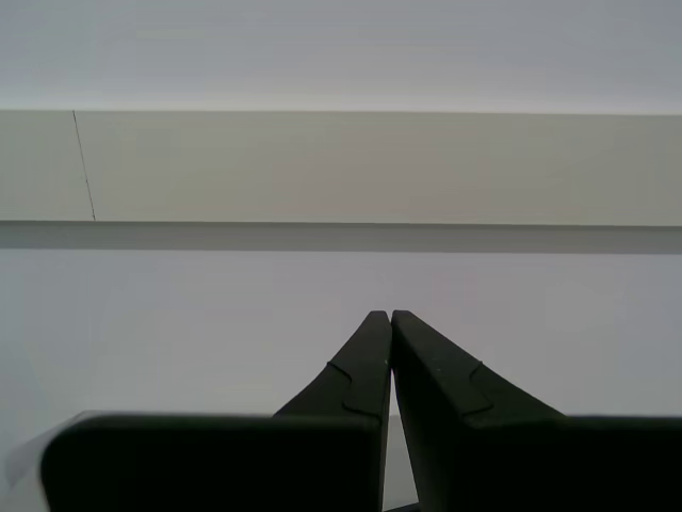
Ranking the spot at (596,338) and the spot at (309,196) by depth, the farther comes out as the spot at (596,338).
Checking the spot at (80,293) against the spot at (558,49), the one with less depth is the spot at (558,49).
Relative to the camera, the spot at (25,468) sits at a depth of 495 millimetres.
